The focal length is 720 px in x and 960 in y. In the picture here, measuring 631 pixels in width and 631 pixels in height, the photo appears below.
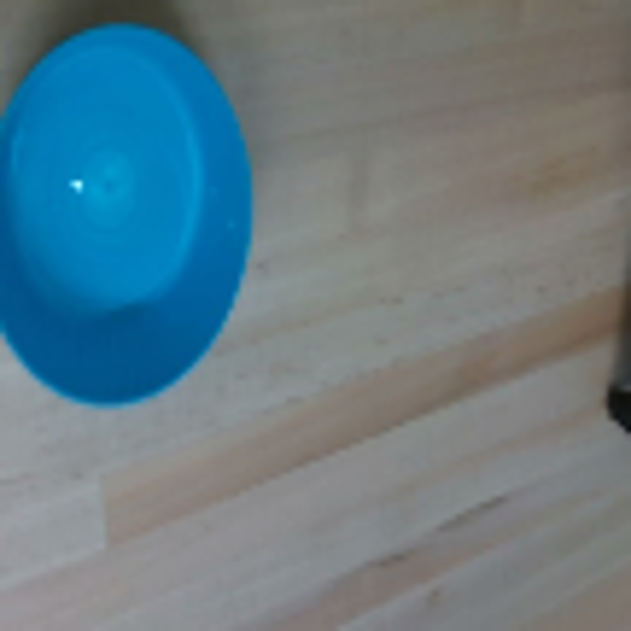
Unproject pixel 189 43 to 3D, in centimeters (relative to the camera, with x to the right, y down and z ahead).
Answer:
(-6.8, -11.0, 39.2)

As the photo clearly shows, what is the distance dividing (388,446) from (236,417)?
120 mm

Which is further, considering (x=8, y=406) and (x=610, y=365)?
(x=610, y=365)

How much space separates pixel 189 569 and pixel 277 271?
6.23 inches

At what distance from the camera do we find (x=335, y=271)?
46.3cm

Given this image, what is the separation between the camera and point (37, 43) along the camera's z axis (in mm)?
361

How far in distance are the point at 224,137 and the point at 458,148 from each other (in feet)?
0.542

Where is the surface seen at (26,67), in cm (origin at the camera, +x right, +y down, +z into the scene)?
(-14.3, -9.2, 36.3)

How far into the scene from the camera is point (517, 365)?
0.550 metres

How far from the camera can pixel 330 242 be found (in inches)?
17.96

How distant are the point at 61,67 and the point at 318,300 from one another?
182 millimetres

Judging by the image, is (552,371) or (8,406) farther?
(552,371)

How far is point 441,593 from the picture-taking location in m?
0.580

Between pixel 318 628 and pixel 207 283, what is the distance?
23.4 centimetres

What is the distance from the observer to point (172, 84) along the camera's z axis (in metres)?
0.397

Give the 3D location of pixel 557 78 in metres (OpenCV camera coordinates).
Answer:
(0.167, -0.122, 0.498)

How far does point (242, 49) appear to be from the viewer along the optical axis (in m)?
0.402

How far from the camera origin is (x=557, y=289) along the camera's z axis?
54.8cm

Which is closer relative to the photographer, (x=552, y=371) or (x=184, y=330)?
(x=184, y=330)

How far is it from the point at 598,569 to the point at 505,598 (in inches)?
4.19

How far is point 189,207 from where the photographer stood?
1.376 ft
